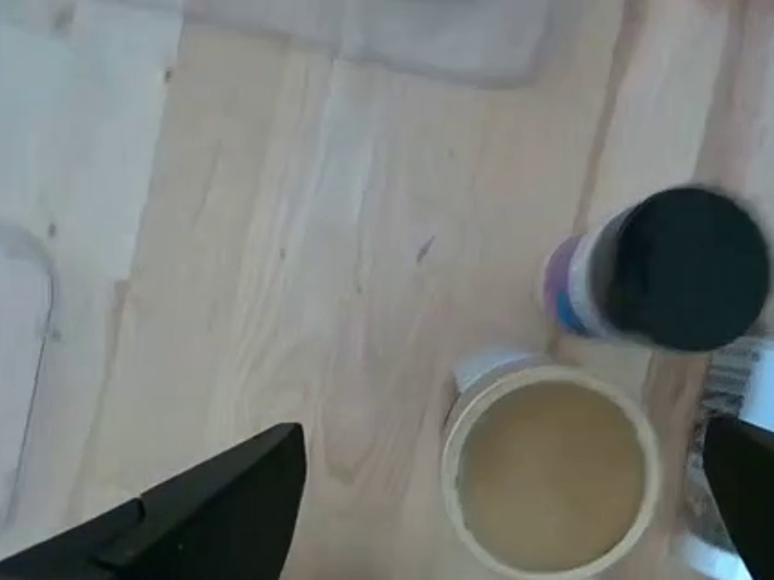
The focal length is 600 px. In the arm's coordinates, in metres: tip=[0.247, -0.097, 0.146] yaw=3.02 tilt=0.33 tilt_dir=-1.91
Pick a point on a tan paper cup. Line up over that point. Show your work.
Tan paper cup: at (548, 458)
Spot straight below the gripper: (475, 407)
Offset right in the picture ≈ 0.019 m
Offset up in the picture ≈ -0.014 m
Picture right, in the arm's axes = (cos(yaw), sin(yaw)) = (cos(3.02), sin(3.02)) = (-0.993, 0.121)
Picture up, in the arm's axes = (-sin(yaw), cos(yaw)) = (-0.121, -0.993)
Move = offset right × picture right + offset up × picture up = 0.019 × (-0.993, 0.121) + (-0.014) × (-0.121, -0.993) = (-0.017, 0.016) m
Target = tip + move = (0.247, -0.097) + (-0.017, 0.016) = (0.230, -0.081) m
Length of the move = √((-0.017)² + 0.016²) = 0.023 m
Already lined up (within 0.02 m)? 0.023 ≥ 0.02, so no
